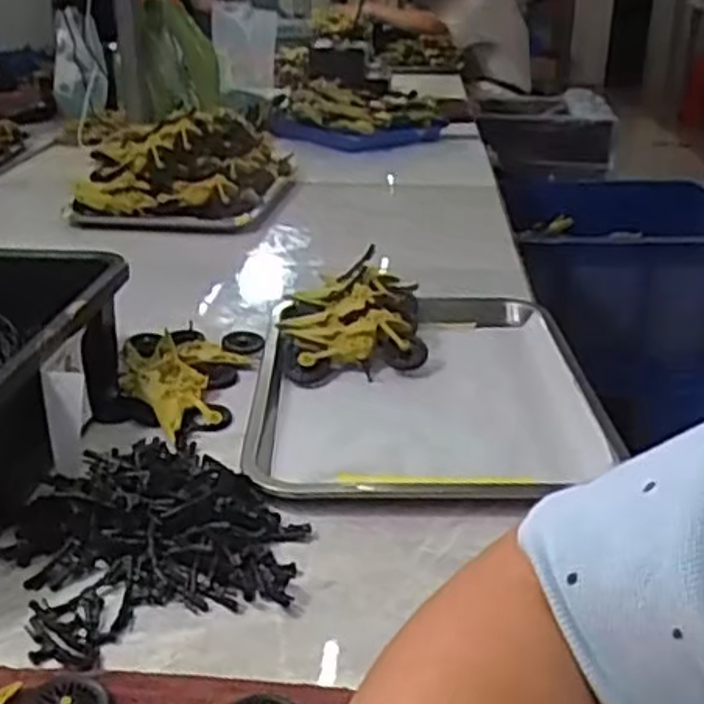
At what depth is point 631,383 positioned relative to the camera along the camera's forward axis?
4.984 feet

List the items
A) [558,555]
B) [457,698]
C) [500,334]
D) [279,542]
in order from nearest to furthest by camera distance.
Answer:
[457,698], [558,555], [279,542], [500,334]

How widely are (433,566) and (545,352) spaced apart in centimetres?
30.7

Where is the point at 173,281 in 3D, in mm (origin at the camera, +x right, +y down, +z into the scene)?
(-254, -101, 1264)

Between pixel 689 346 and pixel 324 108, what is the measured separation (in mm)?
802

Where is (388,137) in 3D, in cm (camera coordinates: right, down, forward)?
(7.0, -40.9, 170.2)

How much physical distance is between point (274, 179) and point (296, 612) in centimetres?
95.2

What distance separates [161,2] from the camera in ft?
5.26

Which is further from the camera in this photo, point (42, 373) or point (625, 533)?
point (42, 373)

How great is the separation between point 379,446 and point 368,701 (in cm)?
38.6

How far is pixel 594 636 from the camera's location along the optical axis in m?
0.28

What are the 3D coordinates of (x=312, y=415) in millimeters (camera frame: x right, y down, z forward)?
(-31, 49, 689)

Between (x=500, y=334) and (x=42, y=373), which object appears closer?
(x=42, y=373)

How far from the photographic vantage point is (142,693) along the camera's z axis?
1.374 ft

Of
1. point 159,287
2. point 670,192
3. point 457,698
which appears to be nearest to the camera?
point 457,698

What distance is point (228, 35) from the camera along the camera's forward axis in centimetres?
208.2

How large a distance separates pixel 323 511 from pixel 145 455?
0.391 ft

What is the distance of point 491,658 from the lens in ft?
0.90

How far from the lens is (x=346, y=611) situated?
0.48 meters

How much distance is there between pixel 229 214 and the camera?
3.916 feet

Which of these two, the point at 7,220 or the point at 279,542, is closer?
the point at 279,542

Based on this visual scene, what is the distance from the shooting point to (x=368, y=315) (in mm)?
776

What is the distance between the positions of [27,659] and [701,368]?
51.97 inches
